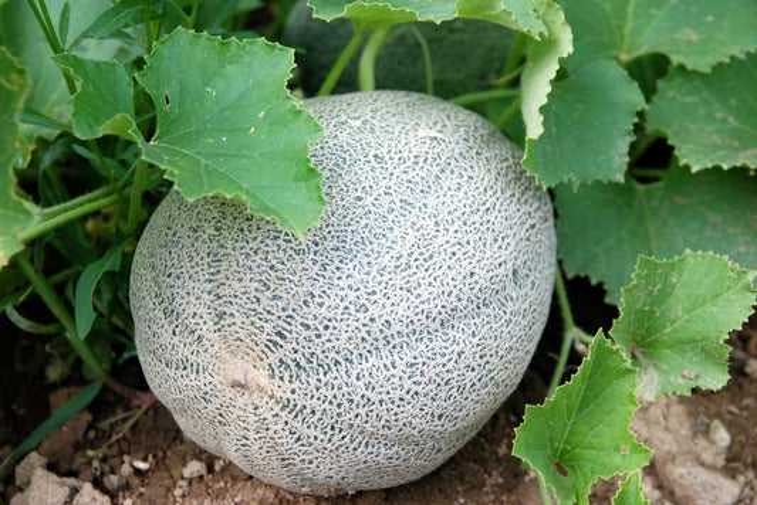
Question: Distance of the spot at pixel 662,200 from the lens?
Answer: Somewhere near 582mm.

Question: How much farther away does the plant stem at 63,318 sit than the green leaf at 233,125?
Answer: That's about 75mm.

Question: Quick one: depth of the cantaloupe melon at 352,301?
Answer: 456mm.

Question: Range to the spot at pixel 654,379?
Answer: It's roughly 493mm from the lens.

